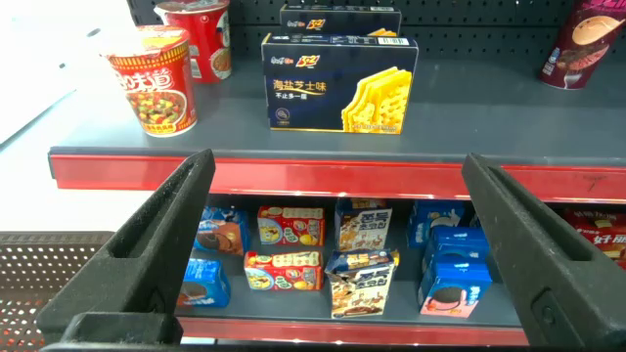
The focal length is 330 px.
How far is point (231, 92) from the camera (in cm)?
45.5
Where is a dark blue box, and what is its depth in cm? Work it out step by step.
Pixel: (336, 83)
Edge pixels: (265, 81), (409, 86)
Size in the image = √((409 - 265)² + (86 - 81)²) = 144 px
Real size ≈ 15.3 cm
Distance from the camera = focal length · real size / size in the image = 330 · 15.3 / 144 = 35.1 cm
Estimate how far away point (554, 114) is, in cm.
42.5
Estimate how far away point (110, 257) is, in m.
0.078
